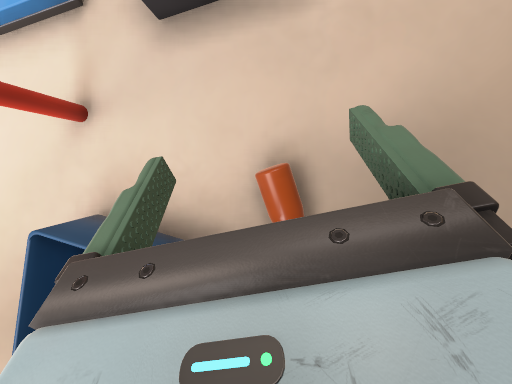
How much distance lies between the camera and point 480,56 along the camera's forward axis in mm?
235

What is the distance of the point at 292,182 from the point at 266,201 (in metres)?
0.031

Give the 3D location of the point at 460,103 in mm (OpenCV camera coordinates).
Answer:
(198, -86, 241)

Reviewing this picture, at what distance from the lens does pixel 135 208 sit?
0.381 feet

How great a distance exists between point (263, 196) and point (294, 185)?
0.105 ft

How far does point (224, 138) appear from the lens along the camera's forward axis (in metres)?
0.274

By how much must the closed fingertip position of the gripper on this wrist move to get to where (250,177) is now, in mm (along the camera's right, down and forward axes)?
(-5, 11, 124)

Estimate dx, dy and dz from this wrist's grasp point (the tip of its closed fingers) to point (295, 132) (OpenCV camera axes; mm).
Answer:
(43, -36, 113)

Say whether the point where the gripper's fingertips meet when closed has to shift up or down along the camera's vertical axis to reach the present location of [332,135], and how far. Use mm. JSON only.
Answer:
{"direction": "up", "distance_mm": 32}

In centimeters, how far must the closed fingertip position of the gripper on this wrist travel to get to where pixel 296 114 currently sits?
13.1

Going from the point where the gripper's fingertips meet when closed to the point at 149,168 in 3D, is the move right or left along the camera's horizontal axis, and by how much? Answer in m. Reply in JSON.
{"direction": "left", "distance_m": 0.060}

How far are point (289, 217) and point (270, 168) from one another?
1.98 inches

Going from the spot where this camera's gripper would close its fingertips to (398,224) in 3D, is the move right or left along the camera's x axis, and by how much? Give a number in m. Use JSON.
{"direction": "right", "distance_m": 0.034}

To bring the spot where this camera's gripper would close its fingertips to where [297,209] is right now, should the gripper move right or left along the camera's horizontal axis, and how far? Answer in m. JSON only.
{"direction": "right", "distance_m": 0.041}

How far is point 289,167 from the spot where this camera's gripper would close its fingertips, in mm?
98

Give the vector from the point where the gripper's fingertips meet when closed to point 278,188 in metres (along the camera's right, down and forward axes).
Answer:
(0.022, 0.023, 0.084)

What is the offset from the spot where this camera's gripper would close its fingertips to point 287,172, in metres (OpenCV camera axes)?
(0.031, 0.008, 0.087)

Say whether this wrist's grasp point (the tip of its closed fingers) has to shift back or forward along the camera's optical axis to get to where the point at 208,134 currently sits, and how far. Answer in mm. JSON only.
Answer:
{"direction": "forward", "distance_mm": 125}

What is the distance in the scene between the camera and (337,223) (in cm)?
6.2

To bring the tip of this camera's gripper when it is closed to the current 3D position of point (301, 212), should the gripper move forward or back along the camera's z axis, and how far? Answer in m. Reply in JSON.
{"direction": "forward", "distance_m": 0.095}
